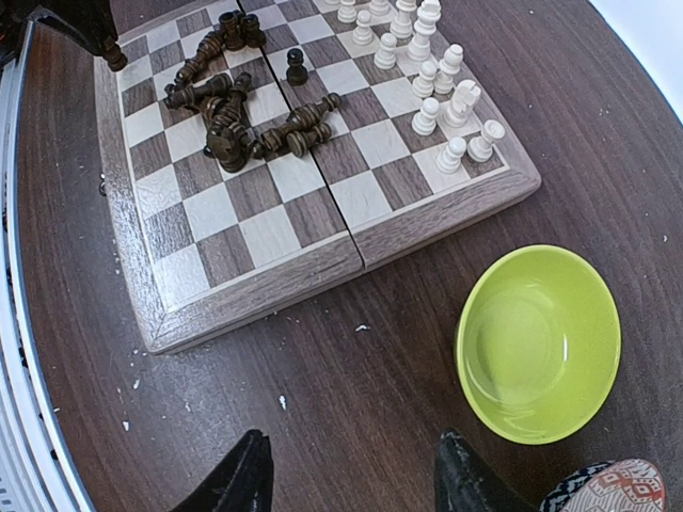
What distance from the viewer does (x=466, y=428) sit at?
211 mm

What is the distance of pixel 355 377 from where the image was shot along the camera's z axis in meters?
0.22

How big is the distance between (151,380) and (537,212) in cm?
30.3

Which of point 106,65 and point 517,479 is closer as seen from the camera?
point 517,479

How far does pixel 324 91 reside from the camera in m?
0.24

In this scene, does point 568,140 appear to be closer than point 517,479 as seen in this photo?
No

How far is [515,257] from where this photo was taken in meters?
0.19

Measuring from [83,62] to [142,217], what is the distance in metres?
0.24

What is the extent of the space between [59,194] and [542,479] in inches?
17.47

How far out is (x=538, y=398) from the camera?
0.653ft

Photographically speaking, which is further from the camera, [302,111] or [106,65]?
[106,65]

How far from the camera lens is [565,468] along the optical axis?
7.98 inches

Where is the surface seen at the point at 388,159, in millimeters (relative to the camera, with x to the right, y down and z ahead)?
(27, -60, 225)

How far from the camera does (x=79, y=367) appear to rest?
0.681ft

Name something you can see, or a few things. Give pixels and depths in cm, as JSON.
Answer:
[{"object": "green bowl", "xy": [539, 341], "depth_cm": 21.2}]

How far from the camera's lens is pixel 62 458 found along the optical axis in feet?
0.62

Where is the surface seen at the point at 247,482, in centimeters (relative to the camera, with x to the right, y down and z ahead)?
(-2.3, 5.3, 7.1)

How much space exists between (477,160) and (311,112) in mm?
113
